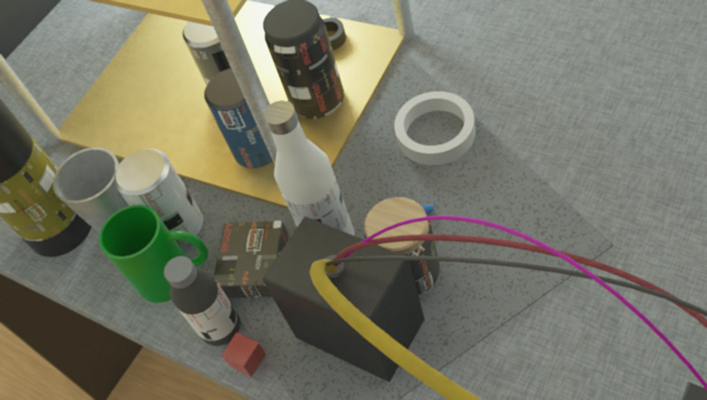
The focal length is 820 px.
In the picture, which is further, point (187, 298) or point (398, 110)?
point (398, 110)

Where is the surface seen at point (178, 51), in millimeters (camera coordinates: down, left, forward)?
(-218, 255, 1206)

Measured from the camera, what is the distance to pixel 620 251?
0.900 metres

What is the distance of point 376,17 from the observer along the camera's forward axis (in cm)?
118.2

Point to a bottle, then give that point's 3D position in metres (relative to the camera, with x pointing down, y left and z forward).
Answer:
(202,302), at (0.105, 0.156, 0.851)

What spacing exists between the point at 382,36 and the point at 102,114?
1.336 ft

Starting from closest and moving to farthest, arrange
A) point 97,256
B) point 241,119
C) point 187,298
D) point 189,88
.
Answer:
point 187,298 → point 241,119 → point 97,256 → point 189,88

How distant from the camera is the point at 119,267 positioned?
91.5cm

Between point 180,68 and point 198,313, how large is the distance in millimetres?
454

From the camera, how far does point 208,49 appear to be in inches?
40.46

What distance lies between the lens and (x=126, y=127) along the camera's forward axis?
1.137 metres

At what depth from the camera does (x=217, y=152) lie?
1.079 metres

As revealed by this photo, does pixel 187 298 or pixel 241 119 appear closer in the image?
pixel 187 298

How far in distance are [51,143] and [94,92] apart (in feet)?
0.320

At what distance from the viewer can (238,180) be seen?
104.6 centimetres

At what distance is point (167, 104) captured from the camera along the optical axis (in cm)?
114.8

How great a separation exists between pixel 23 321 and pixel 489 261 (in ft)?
3.741

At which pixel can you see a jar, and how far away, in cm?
[303, 58], 98.4 cm

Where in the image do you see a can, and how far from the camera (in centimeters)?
(158, 190), 92.4 centimeters

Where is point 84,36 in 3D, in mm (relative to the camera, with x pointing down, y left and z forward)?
(-255, 418, 1282)
